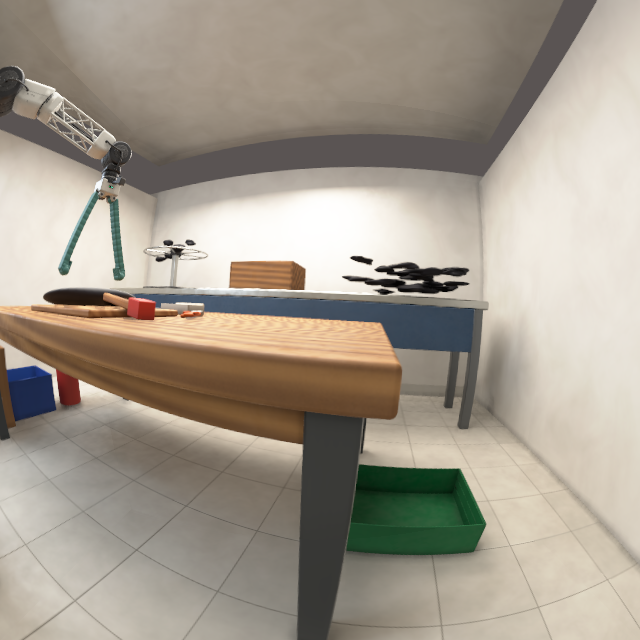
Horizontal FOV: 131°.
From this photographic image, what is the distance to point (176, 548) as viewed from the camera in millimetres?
591

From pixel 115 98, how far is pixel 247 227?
2134mm

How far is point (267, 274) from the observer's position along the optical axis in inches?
79.84

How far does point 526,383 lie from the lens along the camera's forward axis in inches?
57.13

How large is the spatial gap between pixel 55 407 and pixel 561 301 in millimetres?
3218

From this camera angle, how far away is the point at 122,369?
0.332m

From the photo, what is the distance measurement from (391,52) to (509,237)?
173.2 centimetres

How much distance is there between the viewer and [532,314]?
145.2cm

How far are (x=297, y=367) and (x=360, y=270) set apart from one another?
96.34 inches

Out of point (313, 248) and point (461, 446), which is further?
point (313, 248)

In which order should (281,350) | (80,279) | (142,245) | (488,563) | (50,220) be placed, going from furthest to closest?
1. (142,245)
2. (80,279)
3. (50,220)
4. (488,563)
5. (281,350)

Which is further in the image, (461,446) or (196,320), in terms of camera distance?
(461,446)

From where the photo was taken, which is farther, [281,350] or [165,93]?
[165,93]

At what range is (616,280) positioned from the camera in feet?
2.233

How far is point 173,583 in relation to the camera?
1.471 ft

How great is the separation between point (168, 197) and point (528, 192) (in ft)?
12.835

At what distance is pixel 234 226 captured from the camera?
113.92 inches

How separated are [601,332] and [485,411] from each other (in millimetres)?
1437

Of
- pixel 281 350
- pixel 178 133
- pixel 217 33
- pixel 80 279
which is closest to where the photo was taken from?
pixel 281 350

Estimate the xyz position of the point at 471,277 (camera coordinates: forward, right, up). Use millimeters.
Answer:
(2413, 1466, 411)

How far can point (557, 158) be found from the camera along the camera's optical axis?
979 millimetres

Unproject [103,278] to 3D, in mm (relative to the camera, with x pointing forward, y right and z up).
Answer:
(2465, -2435, 467)

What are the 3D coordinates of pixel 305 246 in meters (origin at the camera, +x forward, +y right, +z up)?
(2.736, -0.145, 0.737)
